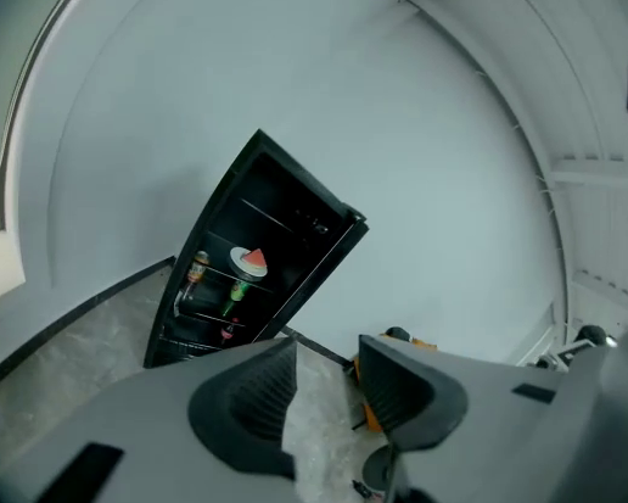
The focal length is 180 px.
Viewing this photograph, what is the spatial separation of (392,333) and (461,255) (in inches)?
35.28

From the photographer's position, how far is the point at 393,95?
898mm

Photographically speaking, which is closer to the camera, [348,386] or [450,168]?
[450,168]

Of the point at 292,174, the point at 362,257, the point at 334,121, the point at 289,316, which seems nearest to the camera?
the point at 292,174

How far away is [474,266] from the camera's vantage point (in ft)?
4.246

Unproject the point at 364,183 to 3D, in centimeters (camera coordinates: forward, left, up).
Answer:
(108.5, -31.4, 43.2)

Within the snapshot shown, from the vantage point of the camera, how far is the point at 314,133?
0.986 m

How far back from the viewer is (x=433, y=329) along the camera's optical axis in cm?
150.0

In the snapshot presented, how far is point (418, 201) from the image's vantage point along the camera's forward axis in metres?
1.122

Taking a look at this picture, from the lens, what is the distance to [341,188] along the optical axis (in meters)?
1.095

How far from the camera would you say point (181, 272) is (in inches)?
17.79

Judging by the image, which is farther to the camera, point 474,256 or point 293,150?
point 474,256

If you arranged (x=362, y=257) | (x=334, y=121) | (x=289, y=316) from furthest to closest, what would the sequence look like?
(x=362, y=257) > (x=334, y=121) > (x=289, y=316)

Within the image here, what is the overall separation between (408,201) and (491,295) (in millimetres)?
1491

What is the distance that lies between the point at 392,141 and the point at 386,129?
8.7 centimetres

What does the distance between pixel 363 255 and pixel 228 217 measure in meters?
0.900

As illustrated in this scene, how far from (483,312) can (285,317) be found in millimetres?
2172

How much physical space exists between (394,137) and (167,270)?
5.787ft

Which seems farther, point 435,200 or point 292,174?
point 435,200

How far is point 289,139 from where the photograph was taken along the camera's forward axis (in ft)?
3.260

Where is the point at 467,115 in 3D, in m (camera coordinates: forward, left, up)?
(0.900, -1.127, 1.029)

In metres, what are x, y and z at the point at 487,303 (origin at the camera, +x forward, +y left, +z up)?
(1.443, -1.839, -0.575)

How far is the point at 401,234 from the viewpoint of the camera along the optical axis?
3.920 feet
